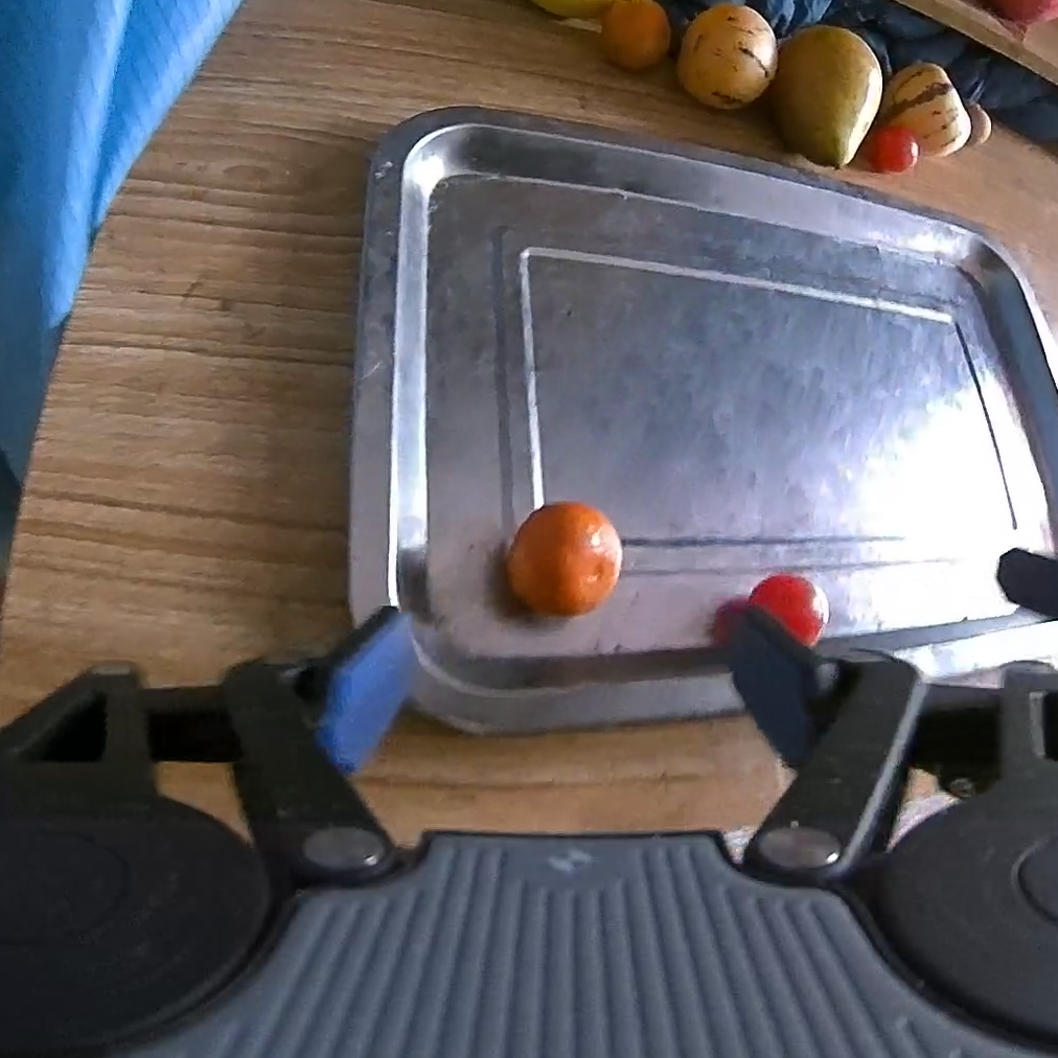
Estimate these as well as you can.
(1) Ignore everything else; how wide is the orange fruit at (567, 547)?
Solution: about 29 millimetres
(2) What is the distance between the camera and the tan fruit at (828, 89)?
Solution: about 296 millimetres
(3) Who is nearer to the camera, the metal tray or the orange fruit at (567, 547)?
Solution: the orange fruit
